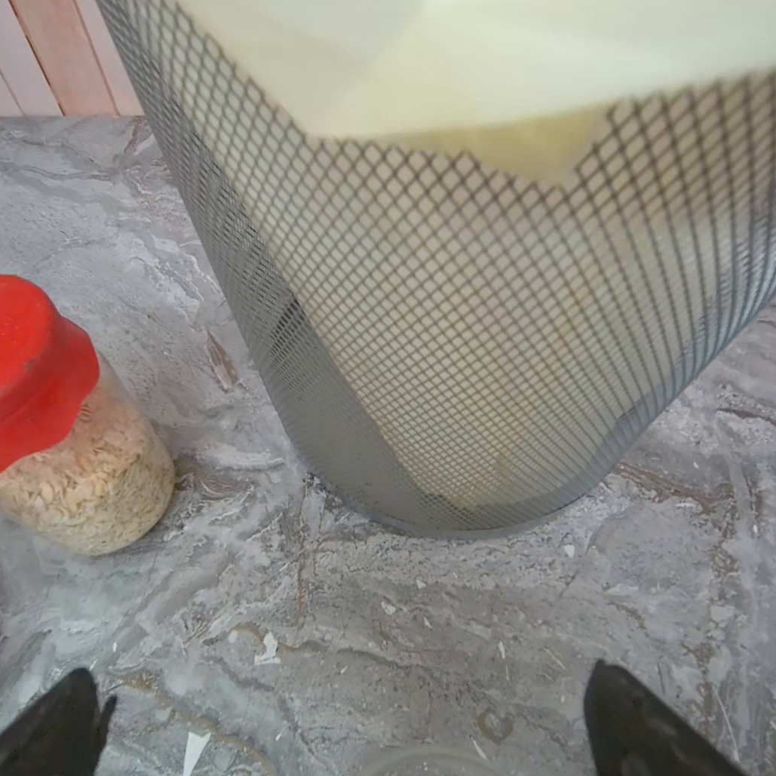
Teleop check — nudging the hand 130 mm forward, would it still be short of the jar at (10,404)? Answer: no
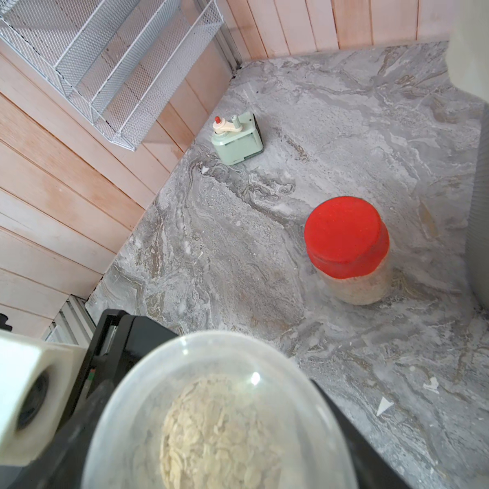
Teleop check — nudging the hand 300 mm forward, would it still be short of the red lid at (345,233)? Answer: no
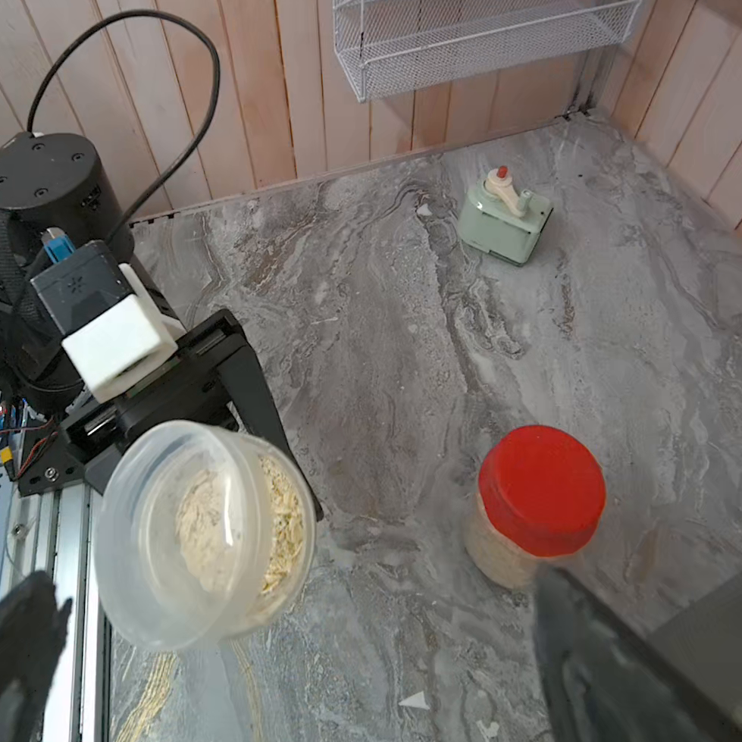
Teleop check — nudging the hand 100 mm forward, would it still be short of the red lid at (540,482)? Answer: yes
